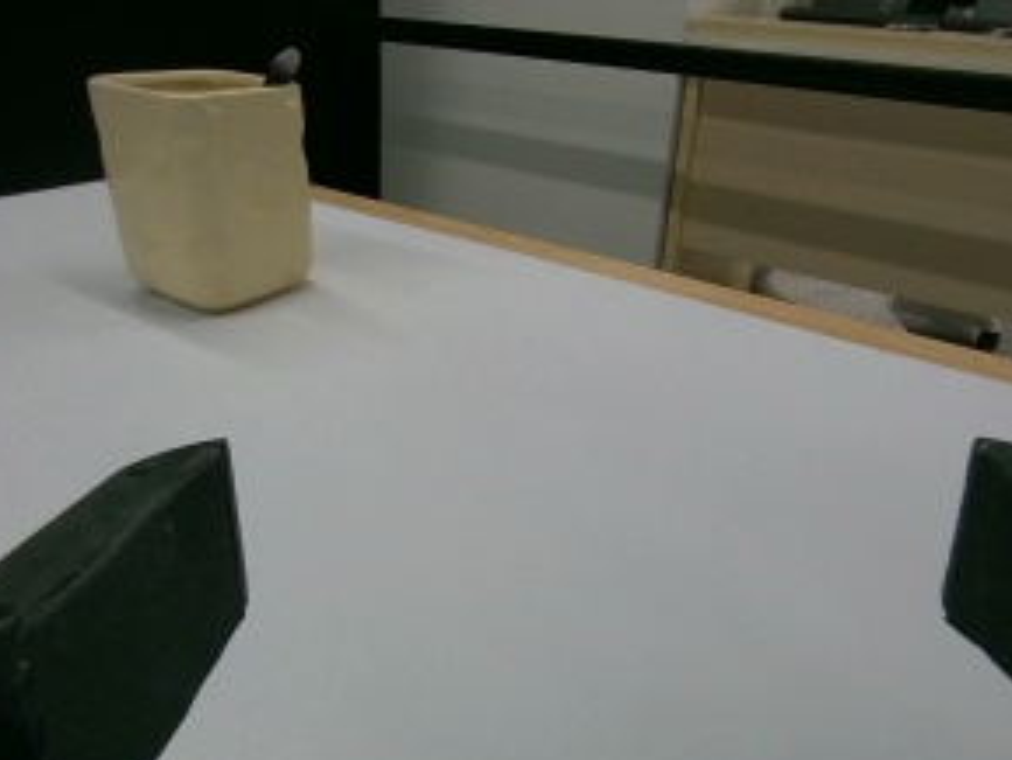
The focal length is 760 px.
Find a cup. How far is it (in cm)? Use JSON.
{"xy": [204, 187], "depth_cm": 36.4}
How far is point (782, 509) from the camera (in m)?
0.275
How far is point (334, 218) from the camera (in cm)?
57.1
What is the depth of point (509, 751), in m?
0.182
